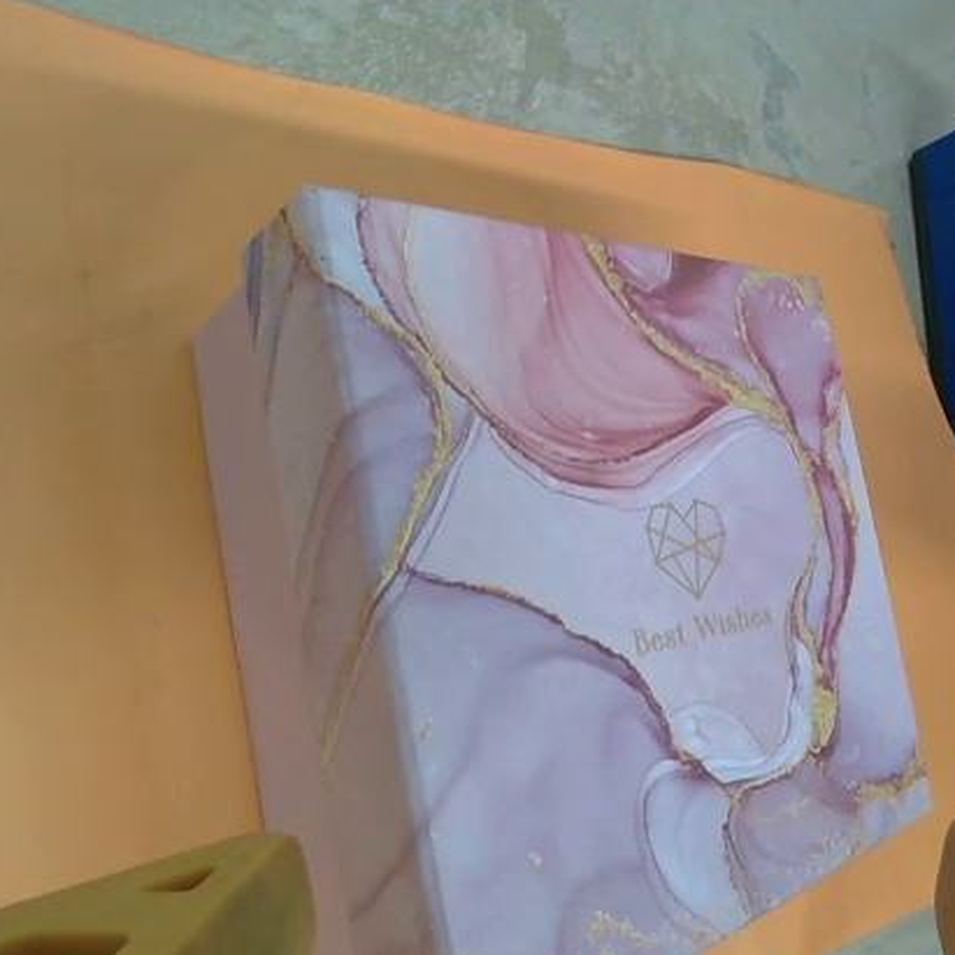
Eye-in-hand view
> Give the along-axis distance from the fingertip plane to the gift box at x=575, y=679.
approximately 2.8 inches
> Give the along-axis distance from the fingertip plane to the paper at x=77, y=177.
approximately 5.3 inches
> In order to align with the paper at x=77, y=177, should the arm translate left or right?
left
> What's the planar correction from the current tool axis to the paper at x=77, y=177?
left by 4.5 inches, up by 2.2 inches
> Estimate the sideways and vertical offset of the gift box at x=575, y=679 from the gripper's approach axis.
left by 0.3 inches, down by 1.0 inches
